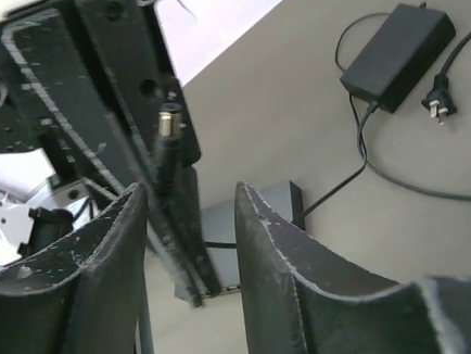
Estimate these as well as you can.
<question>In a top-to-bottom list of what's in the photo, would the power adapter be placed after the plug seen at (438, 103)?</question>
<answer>no</answer>
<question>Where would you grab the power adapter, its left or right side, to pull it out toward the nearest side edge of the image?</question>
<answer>right</answer>
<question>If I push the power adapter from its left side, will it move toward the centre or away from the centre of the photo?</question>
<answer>away from the centre</answer>
